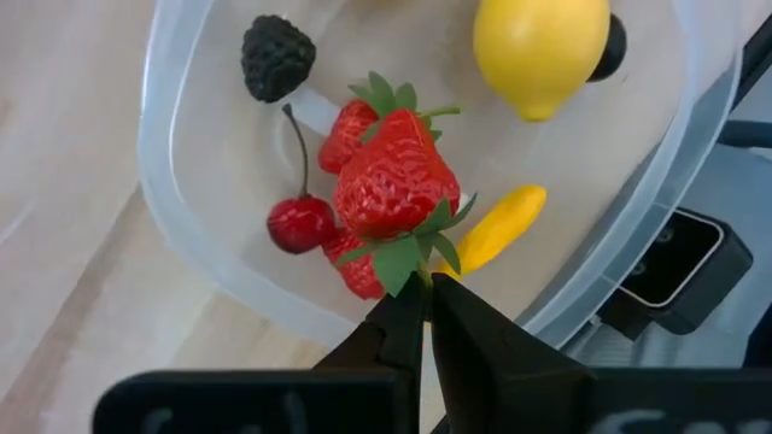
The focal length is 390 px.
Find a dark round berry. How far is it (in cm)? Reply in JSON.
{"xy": [278, 48], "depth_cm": 13.1}
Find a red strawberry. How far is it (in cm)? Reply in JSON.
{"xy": [398, 179], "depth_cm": 10.5}
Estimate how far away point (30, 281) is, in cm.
16.3
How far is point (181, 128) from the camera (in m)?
0.16
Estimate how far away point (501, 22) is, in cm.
12.4
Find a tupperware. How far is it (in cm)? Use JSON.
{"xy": [615, 154], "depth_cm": 20.8}
